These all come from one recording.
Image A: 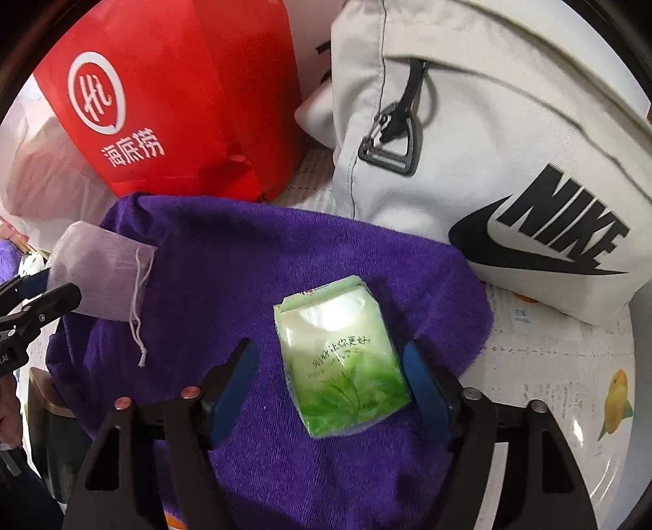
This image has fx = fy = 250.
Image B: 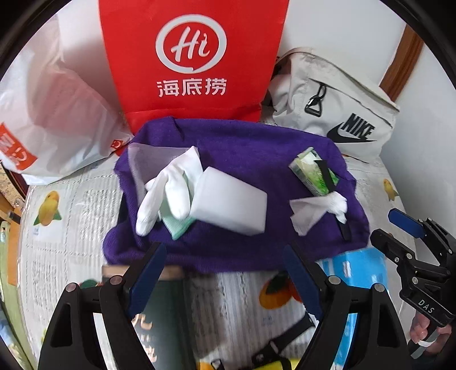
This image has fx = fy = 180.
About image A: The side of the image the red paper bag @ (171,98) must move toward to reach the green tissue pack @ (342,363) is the right.
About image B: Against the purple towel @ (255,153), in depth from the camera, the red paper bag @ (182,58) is closer.
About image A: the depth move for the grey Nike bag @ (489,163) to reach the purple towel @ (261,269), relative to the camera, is farther
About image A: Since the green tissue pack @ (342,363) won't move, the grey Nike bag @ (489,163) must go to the left in the image to meet it.
